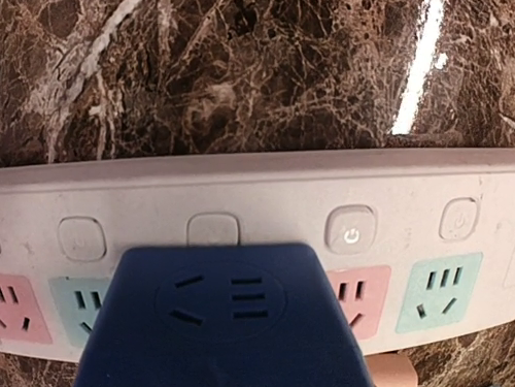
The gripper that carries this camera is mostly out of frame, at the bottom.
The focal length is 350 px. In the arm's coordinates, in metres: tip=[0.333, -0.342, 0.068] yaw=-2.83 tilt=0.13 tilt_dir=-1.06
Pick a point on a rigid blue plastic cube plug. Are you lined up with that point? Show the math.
Rigid blue plastic cube plug: pixel (225, 335)
Going straight down, the gripper lands at: (228, 278)
Gap right in the picture ≈ 0.000 m
Gap up in the picture ≈ 0.029 m (as if seen from straight overhead; perspective puts the point's pixel below the landing spot)
Picture right, in the arm's axes = (cos(yaw), sin(yaw)) = (cos(-2.83), sin(-2.83)) = (-0.952, -0.307)
Picture up, in the arm's axes = (-sin(yaw), cos(yaw)) = (0.307, -0.952)
Move = gap right × picture right + gap up × picture up = 0.000 × (-0.952, -0.307) + 0.029 × (0.307, -0.952) = (0.009, -0.028) m
New position = tip + move = (0.333, -0.342) + (0.009, -0.028) = (0.342, -0.370) m
Distance to move = √(0.009² + (-0.028)²) = 0.029 m
Lined up (within 0.02 m)? 0.029 ≥ 0.02, so no
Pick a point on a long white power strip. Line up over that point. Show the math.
Long white power strip: pixel (237, 186)
Going straight down, the gripper lands at: (228, 278)
Gap right in the picture ≈ 0.003 m
Gap up in the picture ≈ 0.051 m
Picture right, in the arm's axes = (cos(yaw), sin(yaw)) = (cos(-2.83), sin(-2.83)) = (-0.952, -0.307)
Picture up, in the arm's axes = (-sin(yaw), cos(yaw)) = (0.307, -0.952)
Move = gap right × picture right + gap up × picture up = 0.003 × (-0.952, -0.307) + 0.051 × (0.307, -0.952) = (0.013, -0.049) m
New position = tip + move = (0.333, -0.342) + (0.013, -0.049) = (0.346, -0.391) m
Distance to move = √(0.013² + (-0.049)²) = 0.051 m
Lined up already (within 0.02 m)? 0.051 ≥ 0.02, so no
